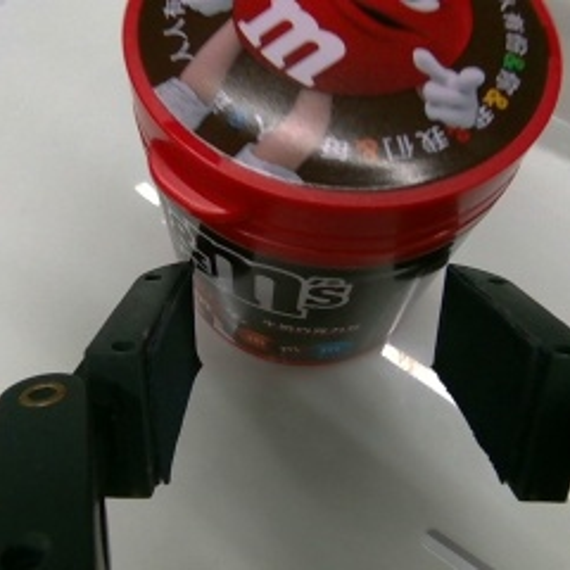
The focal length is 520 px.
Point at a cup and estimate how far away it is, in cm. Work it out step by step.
Position in the image: (345, 115)
Edges: (155, 181), (509, 181)
Span in the image = 509 - 155 = 354 px
Real span ≈ 5.4 cm
Distance = focal length × real span / span in the image = 520 × 5.4 / 354 = 7.9 cm
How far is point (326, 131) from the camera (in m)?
0.07
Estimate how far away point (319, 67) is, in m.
0.07
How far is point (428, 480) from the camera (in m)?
0.12
